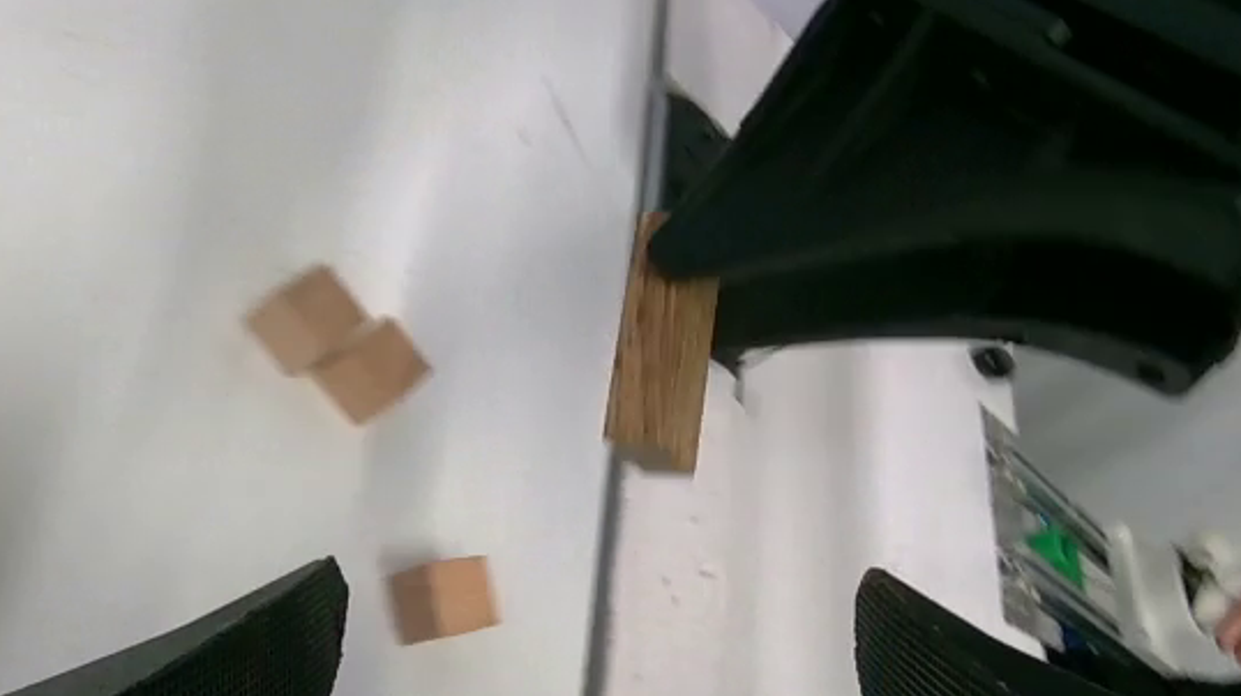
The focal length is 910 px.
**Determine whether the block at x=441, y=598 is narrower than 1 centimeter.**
No

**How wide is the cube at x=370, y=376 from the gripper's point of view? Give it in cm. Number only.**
2.9

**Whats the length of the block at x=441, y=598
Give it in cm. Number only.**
4.0

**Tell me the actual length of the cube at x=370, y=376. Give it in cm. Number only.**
4.1

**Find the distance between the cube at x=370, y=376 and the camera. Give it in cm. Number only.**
36.0

